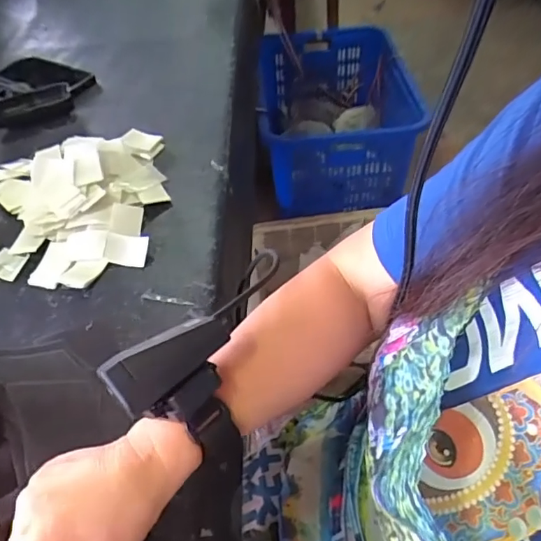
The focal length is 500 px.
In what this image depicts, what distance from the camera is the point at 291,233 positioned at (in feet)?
4.311

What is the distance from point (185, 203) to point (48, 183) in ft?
0.466

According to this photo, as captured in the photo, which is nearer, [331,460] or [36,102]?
[331,460]

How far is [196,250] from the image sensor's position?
0.500 metres

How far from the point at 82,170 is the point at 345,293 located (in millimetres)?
336

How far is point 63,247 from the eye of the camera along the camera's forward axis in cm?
50.7

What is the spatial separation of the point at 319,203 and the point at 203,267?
1.018 metres

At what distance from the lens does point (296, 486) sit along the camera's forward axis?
0.504m

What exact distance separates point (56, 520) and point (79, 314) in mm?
226

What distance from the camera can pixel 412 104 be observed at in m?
1.640

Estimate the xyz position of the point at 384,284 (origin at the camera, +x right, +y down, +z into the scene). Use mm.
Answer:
(71, 8, 311)

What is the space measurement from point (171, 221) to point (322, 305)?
259mm

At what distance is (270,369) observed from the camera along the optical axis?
1.027 ft

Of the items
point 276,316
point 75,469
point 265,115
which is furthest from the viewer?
point 265,115

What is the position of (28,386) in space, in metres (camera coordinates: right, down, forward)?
(-0.183, 0.087, 0.380)

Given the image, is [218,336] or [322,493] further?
[322,493]

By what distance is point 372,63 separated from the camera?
1.651 metres

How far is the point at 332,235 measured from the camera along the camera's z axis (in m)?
1.312

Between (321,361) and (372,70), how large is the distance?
1543 millimetres

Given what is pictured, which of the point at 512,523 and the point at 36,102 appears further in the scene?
the point at 36,102

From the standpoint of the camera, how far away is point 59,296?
472 mm

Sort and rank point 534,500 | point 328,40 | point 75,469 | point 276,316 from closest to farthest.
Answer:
point 534,500
point 75,469
point 276,316
point 328,40

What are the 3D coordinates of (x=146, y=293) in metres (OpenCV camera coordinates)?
(-0.114, 0.021, 0.464)
